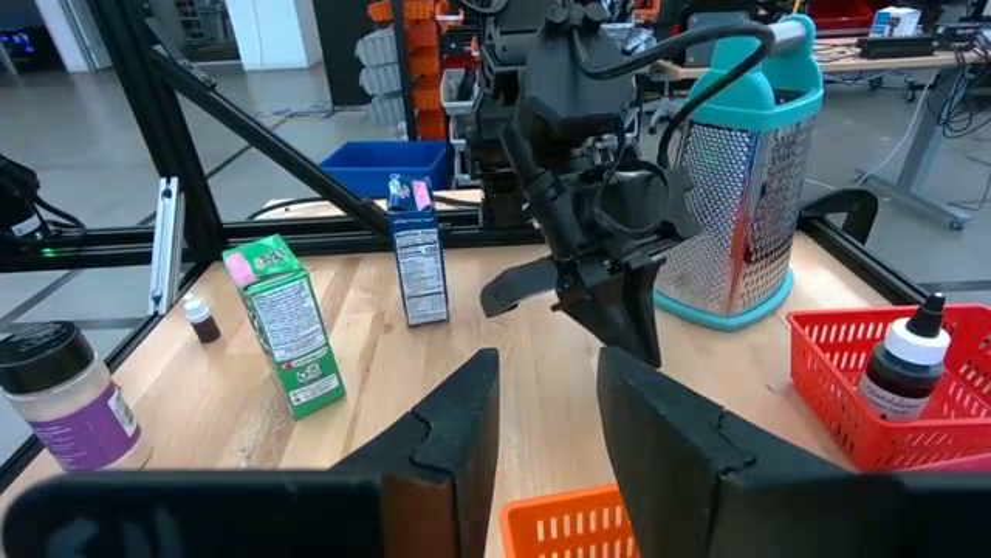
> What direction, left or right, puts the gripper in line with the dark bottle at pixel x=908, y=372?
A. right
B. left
A.
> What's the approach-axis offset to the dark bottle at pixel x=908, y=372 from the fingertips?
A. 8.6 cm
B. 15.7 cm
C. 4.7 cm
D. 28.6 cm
B.
